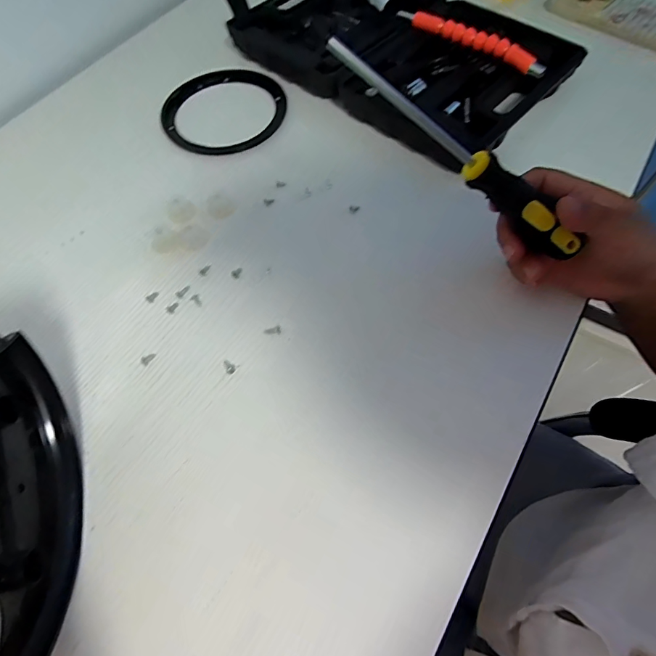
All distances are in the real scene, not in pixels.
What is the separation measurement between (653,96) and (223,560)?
2.634 ft

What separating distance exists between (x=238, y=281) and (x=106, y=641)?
24.4 centimetres

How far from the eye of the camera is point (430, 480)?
0.295m

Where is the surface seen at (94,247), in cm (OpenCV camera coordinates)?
(-20.7, -7.2, 35.8)

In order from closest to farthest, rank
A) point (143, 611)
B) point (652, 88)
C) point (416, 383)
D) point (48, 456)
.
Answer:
point (143, 611) < point (48, 456) < point (416, 383) < point (652, 88)

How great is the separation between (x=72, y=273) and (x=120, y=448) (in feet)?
0.544

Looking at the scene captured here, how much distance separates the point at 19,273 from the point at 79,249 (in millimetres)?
51

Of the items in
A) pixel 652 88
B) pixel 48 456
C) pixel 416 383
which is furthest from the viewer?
pixel 652 88

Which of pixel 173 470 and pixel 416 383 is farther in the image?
pixel 416 383

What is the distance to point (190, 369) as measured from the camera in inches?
11.77

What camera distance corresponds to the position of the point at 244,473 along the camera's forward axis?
28.0 centimetres

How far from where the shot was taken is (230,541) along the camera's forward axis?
26.5 centimetres

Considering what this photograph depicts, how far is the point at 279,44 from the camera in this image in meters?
0.465

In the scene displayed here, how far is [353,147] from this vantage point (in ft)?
1.278

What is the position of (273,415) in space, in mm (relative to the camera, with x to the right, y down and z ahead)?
(-40, 64, 296)

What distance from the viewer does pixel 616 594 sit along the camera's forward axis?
22.0 cm

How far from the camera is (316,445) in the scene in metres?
0.296

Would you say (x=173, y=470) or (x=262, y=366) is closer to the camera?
(x=173, y=470)

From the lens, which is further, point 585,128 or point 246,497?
point 585,128

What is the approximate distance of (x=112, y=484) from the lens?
10.46 inches

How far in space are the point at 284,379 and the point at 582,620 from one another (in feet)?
0.732

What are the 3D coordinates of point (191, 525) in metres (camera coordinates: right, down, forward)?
(-0.088, 0.128, 0.261)

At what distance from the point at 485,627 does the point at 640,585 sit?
15.9 cm
